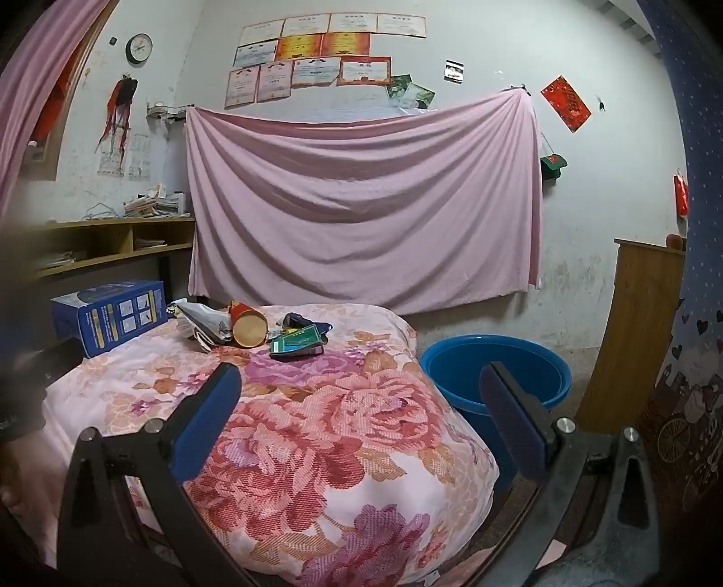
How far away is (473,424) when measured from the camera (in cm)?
30.2

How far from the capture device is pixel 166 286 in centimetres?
144.0

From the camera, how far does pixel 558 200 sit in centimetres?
119.7

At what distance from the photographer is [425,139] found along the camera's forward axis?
116.9 cm

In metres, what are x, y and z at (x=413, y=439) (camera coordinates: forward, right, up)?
(0.188, 0.044, -0.117)

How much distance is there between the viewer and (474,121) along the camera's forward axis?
1.13 m

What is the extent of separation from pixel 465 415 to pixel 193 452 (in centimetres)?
32.9

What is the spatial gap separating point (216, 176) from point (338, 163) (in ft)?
2.06

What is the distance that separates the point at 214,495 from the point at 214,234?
1.36 m

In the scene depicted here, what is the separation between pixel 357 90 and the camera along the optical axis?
1.18 m

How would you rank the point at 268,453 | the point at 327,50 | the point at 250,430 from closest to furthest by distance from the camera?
the point at 268,453
the point at 250,430
the point at 327,50

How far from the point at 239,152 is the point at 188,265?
2.351 ft

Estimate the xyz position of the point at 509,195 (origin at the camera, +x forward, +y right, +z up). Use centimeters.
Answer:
(116.7, 75.5, 45.1)

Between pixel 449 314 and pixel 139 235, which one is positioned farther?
pixel 449 314

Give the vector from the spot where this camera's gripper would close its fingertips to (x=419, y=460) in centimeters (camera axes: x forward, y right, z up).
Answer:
(3.5, 4.3, -8.5)

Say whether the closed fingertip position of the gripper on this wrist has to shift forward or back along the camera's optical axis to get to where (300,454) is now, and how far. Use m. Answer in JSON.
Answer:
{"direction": "forward", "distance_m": 0.029}

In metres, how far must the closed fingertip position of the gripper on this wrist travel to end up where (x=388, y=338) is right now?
0.28

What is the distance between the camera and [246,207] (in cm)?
125.2

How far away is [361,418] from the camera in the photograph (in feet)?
0.70

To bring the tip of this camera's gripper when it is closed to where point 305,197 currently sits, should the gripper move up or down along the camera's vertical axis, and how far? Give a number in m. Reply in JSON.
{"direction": "up", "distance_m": 0.459}

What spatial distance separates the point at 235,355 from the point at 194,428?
264 mm

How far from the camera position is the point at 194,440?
0.215 feet

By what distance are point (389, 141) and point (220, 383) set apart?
132.3 cm

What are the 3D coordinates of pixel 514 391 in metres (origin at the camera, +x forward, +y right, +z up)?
(0.078, 0.054, -0.035)

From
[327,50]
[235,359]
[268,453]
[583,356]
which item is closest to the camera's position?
[268,453]

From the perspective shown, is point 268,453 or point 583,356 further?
point 583,356

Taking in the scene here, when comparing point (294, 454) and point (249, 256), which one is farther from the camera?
point (249, 256)
